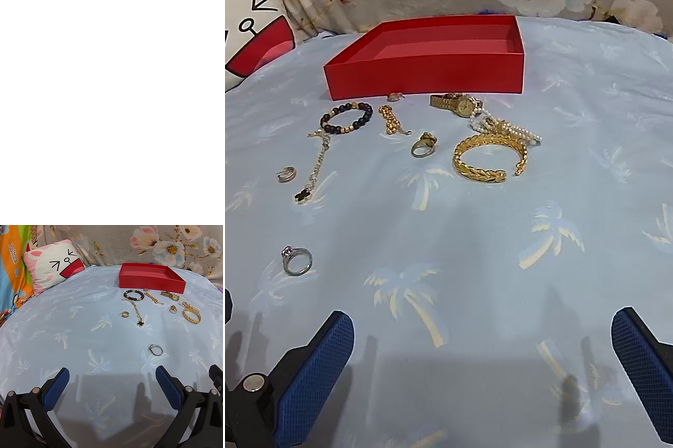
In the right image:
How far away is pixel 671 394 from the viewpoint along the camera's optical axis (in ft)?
0.191

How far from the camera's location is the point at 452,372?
0.136 meters

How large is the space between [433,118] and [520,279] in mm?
204

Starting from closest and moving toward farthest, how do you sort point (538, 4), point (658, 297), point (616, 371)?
1. point (616, 371)
2. point (658, 297)
3. point (538, 4)

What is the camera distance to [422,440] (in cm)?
11.5

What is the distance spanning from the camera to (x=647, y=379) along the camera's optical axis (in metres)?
0.073

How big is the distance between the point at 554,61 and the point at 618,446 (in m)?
0.468

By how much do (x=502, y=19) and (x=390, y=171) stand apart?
0.405 metres

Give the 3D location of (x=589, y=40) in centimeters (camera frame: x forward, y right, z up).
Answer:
(46.5, 24.2, 33.2)

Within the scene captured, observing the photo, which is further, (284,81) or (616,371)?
(284,81)

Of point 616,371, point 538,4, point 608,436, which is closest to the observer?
point 608,436

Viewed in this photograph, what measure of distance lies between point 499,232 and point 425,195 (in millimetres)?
60

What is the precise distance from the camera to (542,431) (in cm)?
11.2

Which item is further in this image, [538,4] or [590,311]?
[538,4]

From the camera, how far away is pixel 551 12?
0.564 meters

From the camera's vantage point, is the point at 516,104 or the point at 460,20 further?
the point at 460,20

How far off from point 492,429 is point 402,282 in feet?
0.297

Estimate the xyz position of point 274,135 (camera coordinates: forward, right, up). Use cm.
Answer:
(32.5, -20.5, 10.1)

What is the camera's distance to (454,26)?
491 millimetres

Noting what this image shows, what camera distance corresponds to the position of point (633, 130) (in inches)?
10.91

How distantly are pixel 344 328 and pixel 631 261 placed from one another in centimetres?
15.9

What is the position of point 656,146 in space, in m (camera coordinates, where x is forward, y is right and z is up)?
(0.256, 0.198, 0.076)

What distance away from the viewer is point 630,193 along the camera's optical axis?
0.210 meters
